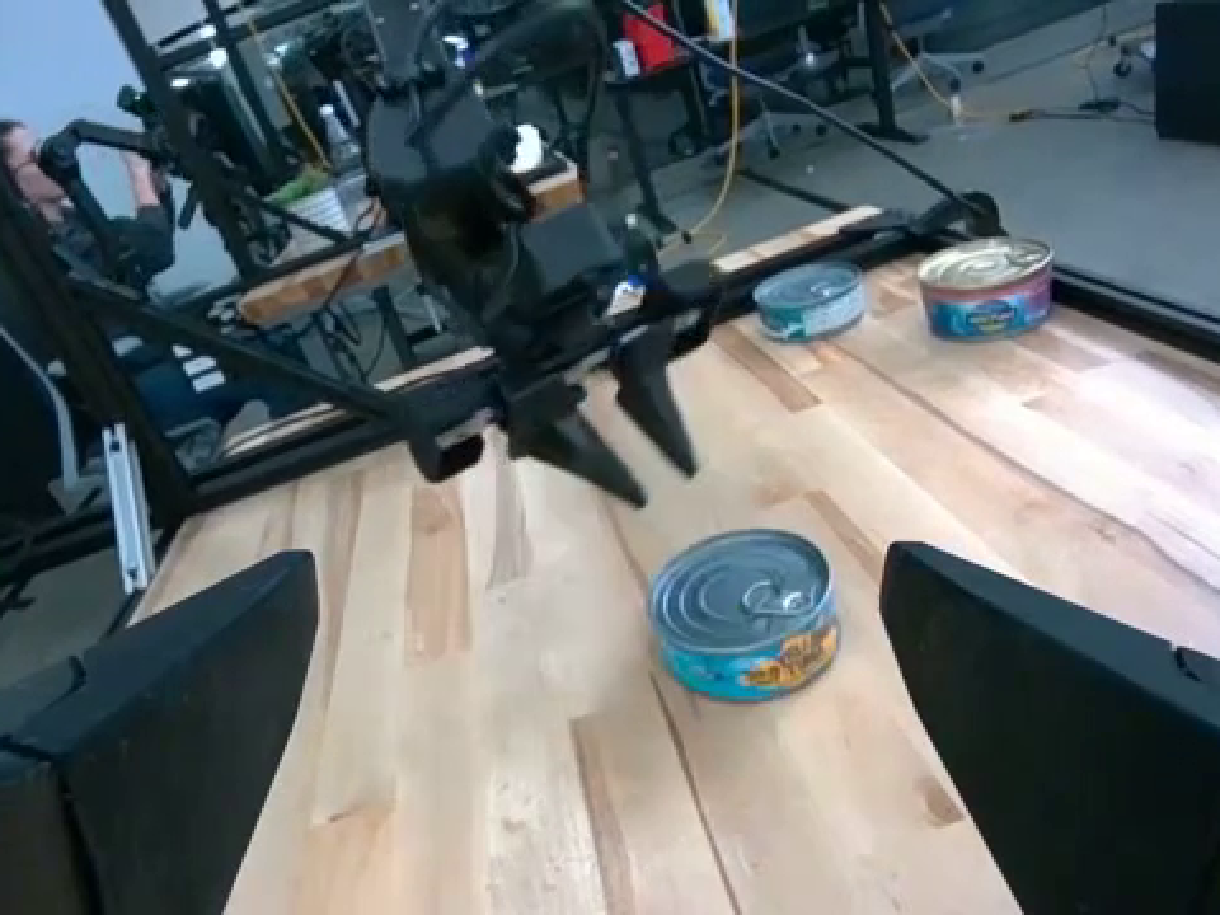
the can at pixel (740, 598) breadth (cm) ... 8
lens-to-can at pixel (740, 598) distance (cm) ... 37
